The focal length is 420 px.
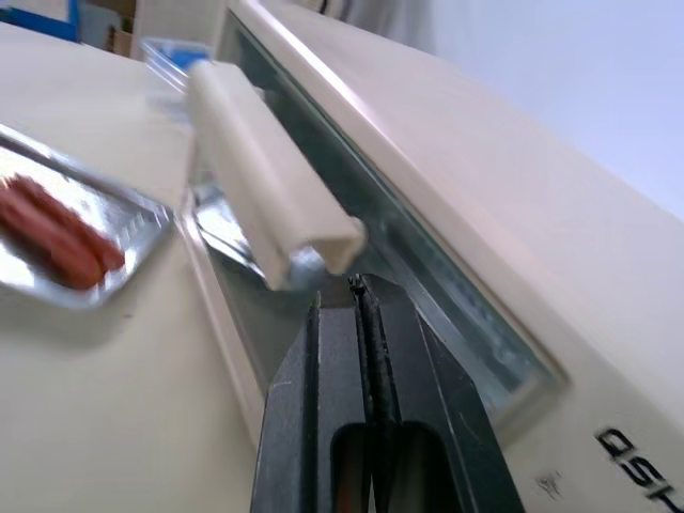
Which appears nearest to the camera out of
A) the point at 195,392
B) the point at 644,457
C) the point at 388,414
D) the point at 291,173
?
the point at 388,414

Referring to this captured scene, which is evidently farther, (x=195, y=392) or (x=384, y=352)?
(x=195, y=392)

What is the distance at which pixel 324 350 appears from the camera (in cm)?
6.7

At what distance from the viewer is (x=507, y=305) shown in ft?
0.358

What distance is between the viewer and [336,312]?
0.075 metres

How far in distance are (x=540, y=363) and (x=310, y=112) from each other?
0.123 m

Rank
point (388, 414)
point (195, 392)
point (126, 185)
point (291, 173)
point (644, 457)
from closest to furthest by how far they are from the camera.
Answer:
point (388, 414), point (644, 457), point (291, 173), point (195, 392), point (126, 185)

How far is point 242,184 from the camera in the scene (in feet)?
0.445

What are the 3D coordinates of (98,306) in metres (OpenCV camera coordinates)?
(-0.152, 0.032, 0.269)

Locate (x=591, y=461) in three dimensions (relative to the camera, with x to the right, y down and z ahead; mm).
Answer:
(60, 49, 99)

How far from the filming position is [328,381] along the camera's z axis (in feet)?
0.206

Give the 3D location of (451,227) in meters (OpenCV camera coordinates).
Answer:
(0.033, -0.008, 0.120)

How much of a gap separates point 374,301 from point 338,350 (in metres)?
0.013

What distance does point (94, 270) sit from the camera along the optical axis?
280mm

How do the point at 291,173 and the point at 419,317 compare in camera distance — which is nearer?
the point at 419,317

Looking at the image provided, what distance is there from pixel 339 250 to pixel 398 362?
58mm

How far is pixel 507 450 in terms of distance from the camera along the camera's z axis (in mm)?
117

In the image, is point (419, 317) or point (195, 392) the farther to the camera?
point (195, 392)

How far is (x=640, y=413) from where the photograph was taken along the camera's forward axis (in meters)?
0.090

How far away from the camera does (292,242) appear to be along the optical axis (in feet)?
0.368

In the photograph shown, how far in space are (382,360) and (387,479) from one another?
1.7 centimetres

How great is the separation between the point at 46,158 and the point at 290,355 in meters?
0.391

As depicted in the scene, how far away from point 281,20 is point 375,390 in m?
0.194
